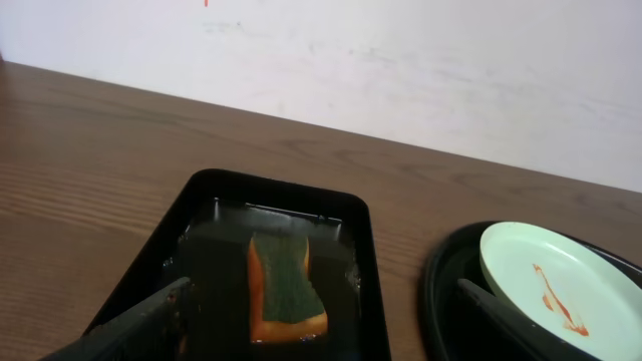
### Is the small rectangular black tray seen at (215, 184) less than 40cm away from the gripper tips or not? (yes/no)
yes

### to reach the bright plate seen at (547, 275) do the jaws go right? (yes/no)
yes

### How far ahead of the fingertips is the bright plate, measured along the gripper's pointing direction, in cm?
21.6cm

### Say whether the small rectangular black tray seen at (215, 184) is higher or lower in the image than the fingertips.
higher

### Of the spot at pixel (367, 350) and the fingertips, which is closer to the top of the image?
the fingertips

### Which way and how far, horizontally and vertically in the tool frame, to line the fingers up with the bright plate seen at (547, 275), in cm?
right by 25.8cm, then down by 18.9cm

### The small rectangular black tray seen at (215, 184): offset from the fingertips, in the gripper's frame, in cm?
left by 11.6cm, then down by 8.5cm, then forward by 24.2cm

